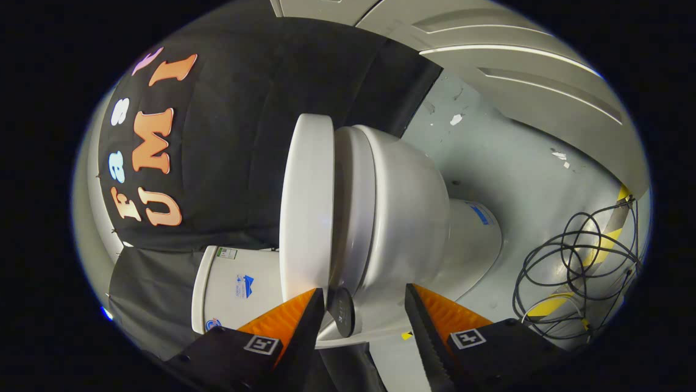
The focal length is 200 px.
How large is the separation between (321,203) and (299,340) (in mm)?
109

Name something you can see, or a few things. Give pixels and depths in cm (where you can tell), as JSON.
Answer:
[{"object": "white toilet", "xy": [405, 216]}, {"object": "grey floor", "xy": [515, 167], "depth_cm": 36.1}, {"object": "black cloth wall", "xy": [259, 106], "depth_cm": 73.5}, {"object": "grey panelled door", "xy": [515, 63]}, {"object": "seat", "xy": [350, 204]}, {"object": "white tank", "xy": [234, 283], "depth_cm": 45.3}]

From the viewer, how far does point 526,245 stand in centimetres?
30.1

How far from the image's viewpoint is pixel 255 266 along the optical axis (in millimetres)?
525

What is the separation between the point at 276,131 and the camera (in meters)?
0.844

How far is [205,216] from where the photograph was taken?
1041 millimetres

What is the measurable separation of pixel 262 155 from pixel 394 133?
65.6 centimetres

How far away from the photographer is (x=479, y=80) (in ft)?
0.747

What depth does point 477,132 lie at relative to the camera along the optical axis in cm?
47.9

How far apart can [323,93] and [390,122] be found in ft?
1.220

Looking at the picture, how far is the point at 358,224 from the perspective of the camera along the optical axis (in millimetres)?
160

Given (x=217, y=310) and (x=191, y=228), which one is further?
(x=191, y=228)

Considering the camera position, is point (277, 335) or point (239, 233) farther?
point (239, 233)

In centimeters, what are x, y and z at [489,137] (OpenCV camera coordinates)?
(39.1, -20.2, 44.0)

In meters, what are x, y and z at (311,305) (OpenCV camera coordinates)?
(-0.026, 0.083, 0.114)

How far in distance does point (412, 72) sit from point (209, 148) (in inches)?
41.19

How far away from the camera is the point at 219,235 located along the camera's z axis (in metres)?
1.155

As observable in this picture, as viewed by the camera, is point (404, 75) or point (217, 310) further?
point (404, 75)
